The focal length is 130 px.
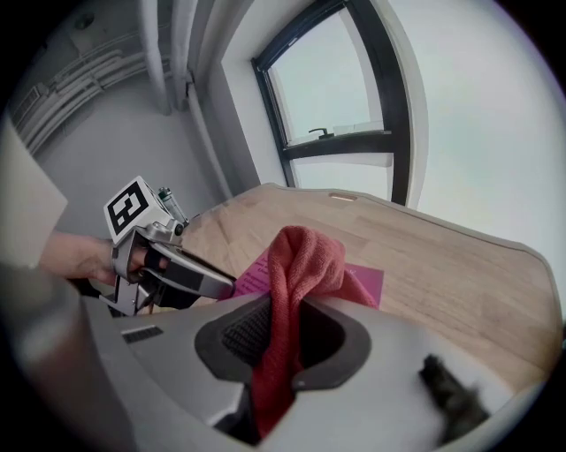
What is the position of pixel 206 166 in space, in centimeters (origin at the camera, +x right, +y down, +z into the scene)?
(-108.4, -80.7, 159.6)

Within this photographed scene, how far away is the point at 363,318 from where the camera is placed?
55mm

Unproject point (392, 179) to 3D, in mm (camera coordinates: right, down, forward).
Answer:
(525, -225, 540)

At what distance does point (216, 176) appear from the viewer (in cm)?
141.6

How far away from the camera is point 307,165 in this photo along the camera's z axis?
1.041 meters

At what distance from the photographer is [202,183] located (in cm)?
167.8

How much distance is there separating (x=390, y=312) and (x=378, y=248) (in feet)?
0.390

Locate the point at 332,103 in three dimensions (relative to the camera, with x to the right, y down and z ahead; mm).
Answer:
(283, -728, 613)

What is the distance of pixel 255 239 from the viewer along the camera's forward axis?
36.0cm

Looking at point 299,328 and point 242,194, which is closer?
point 299,328

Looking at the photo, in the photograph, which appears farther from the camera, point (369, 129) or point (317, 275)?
point (369, 129)

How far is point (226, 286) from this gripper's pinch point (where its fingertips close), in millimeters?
67

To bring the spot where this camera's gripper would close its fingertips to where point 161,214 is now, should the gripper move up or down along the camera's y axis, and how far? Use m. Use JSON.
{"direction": "up", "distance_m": 0.067}

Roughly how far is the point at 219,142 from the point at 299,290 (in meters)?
1.797

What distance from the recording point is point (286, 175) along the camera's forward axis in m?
1.198

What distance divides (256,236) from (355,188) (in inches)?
28.98

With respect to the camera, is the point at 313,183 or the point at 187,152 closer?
the point at 313,183

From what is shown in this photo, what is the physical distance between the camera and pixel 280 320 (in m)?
0.081

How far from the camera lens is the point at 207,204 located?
1.797 metres

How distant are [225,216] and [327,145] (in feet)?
2.430

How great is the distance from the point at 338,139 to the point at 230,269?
0.843 metres

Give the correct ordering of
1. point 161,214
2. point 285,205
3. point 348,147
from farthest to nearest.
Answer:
point 348,147 → point 285,205 → point 161,214

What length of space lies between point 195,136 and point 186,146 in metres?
0.176

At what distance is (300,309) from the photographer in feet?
0.275

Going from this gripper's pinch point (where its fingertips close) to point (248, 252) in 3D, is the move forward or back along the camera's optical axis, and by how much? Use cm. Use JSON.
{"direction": "forward", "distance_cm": 21.2}

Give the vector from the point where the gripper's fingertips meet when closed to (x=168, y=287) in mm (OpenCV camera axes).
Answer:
(-151, 31, 30)

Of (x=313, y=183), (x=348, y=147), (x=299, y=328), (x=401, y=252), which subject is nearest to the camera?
(x=299, y=328)
